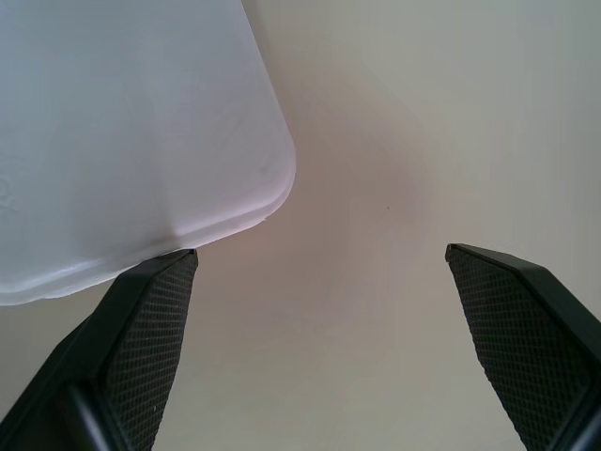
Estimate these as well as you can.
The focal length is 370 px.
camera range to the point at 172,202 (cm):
9.4
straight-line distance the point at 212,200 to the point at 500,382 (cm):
7.8
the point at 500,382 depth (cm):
7.7
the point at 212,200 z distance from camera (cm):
9.7
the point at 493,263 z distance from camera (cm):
8.0
